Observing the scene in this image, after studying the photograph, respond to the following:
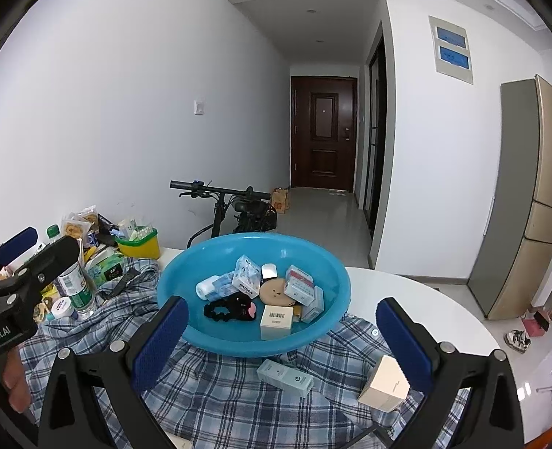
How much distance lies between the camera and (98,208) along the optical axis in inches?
27.35

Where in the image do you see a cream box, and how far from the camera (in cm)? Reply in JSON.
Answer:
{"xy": [385, 384], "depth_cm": 20.6}

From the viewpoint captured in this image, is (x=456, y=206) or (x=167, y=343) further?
(x=456, y=206)

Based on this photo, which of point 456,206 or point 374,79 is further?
point 374,79

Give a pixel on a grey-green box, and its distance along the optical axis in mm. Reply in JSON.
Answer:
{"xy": [285, 377], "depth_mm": 255}

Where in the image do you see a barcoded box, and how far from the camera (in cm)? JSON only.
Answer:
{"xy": [276, 322], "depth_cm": 34.6}

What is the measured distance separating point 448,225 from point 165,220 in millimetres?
1924

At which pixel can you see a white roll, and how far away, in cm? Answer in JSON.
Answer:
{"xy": [206, 288], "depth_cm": 43.3}

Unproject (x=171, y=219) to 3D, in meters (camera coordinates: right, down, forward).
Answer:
(-0.599, -0.030, 1.193)

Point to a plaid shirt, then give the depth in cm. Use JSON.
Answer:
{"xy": [238, 402], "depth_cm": 23.5}

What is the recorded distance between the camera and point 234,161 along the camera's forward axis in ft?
6.320

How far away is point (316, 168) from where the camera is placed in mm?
4133

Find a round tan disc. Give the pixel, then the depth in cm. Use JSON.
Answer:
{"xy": [275, 292], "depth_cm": 43.2}

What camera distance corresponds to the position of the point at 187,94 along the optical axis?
3.701 ft

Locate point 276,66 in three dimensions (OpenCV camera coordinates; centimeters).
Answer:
(-0.2, -231.3, 268.6)

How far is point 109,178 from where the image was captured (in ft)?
2.402

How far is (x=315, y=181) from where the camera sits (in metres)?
4.233

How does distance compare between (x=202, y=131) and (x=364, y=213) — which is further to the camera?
(x=364, y=213)

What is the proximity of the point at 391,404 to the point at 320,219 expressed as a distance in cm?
269.8

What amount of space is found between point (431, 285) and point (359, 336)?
163.5cm

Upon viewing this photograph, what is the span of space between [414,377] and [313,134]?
4258 mm

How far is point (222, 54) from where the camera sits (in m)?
1.365

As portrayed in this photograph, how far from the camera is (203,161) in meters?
1.449
